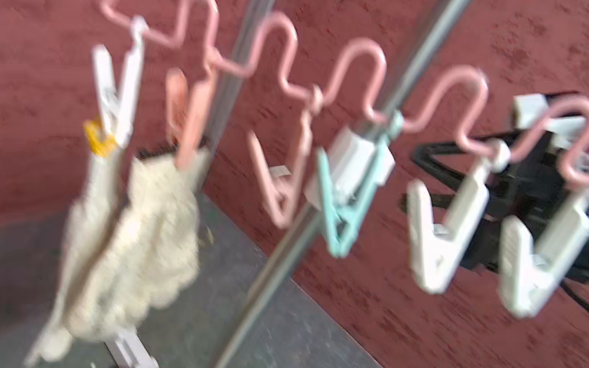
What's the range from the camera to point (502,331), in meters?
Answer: 0.725 m
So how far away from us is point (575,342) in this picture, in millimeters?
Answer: 684 mm
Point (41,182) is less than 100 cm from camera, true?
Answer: Yep
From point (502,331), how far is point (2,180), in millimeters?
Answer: 841 mm
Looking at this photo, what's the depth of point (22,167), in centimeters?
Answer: 55.1 cm
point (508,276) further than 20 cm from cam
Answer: Yep
